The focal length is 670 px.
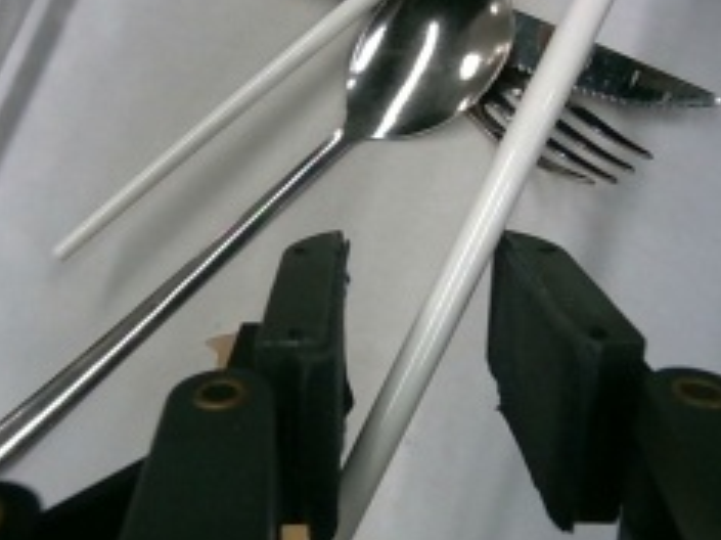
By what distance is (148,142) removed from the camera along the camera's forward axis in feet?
0.609

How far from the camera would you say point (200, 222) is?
18.0cm

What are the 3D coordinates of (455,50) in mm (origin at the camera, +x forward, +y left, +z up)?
(162, -24, 54)

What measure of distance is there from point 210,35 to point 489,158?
8.8 centimetres

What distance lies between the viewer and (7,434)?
172 mm

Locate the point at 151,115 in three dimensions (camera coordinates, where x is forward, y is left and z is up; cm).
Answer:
(18.7, 5.9, 4.4)

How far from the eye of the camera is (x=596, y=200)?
171 mm

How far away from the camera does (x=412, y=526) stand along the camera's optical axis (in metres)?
0.161

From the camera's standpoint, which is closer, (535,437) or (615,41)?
(535,437)

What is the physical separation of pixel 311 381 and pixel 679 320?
123 mm

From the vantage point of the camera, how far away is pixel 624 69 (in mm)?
169

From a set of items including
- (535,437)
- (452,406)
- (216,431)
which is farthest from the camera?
(452,406)

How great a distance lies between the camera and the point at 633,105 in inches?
6.86

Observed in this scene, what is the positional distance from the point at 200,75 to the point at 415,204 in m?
0.072

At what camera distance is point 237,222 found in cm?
17.8

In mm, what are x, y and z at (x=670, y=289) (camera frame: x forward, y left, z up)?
(165, -77, -5)

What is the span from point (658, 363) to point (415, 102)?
0.088 metres

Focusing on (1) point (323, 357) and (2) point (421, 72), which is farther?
(2) point (421, 72)

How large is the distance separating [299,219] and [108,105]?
0.216 feet

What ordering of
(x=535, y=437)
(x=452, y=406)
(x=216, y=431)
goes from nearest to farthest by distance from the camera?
1. (x=216, y=431)
2. (x=535, y=437)
3. (x=452, y=406)

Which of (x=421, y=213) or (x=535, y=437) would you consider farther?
(x=421, y=213)

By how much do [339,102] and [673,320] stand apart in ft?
0.340

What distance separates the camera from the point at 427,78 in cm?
16.6
